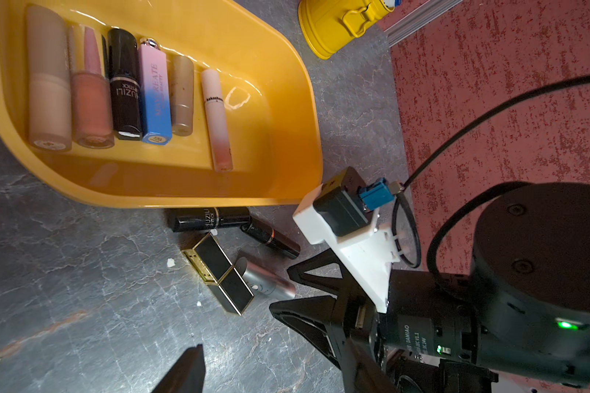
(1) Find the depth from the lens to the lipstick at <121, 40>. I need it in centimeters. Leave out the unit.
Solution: 18.6
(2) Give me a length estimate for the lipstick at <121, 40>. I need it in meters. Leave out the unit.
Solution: 0.079
